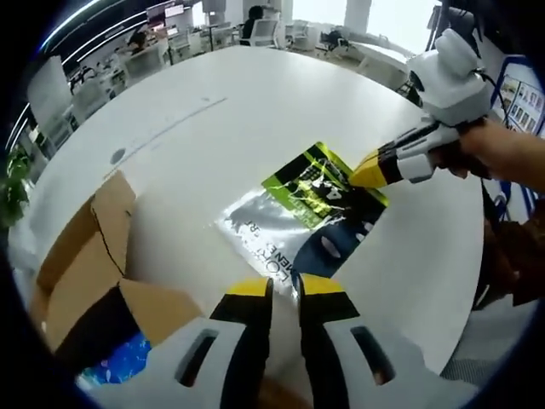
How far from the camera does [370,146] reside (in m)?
0.245

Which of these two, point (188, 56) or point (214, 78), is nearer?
point (214, 78)

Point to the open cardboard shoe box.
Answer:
(81, 256)

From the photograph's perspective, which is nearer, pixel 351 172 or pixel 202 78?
pixel 351 172

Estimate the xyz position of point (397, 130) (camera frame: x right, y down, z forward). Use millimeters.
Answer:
(228, -130, 280)

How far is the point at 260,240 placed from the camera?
16.5 centimetres

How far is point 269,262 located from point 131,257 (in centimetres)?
15.8

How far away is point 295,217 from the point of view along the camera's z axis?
7.02 inches

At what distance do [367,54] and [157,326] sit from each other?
86.66 inches

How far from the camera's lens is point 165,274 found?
13.9 cm

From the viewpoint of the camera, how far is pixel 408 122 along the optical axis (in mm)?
309

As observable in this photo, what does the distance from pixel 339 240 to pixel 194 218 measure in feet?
0.489

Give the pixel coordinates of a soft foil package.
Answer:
(298, 213)

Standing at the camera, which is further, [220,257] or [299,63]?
[299,63]

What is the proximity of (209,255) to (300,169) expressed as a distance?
5.35 inches

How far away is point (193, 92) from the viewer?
1.114ft

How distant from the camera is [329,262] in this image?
15.5 centimetres

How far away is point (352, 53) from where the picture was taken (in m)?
2.961

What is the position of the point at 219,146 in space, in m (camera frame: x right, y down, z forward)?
(-0.083, -0.069, 0.232)

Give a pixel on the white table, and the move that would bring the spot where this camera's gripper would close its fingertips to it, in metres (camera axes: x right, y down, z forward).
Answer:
(212,103), offset (-0.130, -0.234, 0.177)
